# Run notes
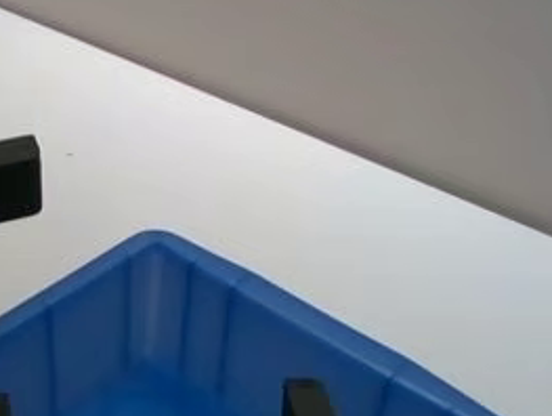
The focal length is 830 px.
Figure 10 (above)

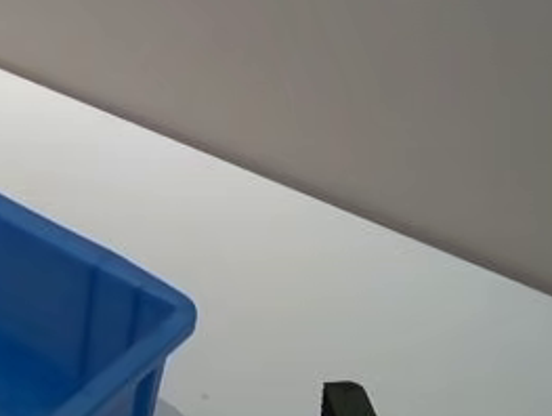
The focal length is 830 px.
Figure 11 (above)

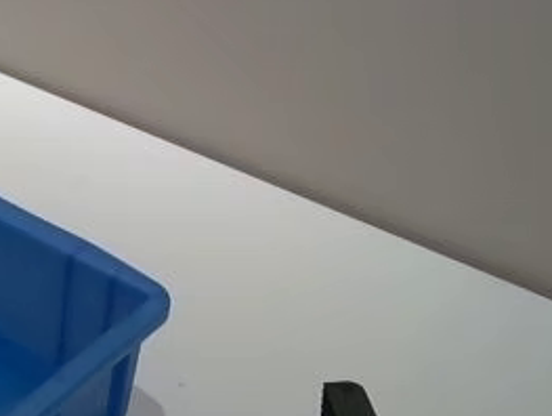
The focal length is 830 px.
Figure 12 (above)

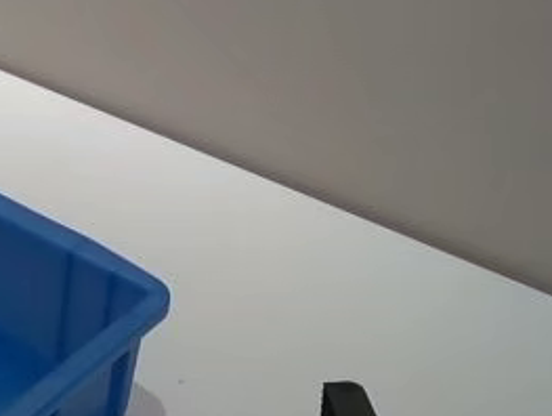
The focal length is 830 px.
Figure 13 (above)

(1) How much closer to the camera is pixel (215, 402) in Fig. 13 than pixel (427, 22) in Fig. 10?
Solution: 13.4 cm.
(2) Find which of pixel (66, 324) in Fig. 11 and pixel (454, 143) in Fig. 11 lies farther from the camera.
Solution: Pixel (454, 143) in Fig. 11.
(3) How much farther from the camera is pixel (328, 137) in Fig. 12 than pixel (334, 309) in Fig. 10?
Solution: 12.2 cm.
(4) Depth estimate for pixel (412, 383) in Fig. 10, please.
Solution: 31.7 cm.
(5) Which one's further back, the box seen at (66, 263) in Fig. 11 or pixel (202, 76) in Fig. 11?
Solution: Pixel (202, 76) in Fig. 11.
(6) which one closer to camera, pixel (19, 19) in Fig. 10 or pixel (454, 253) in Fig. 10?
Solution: Pixel (454, 253) in Fig. 10.
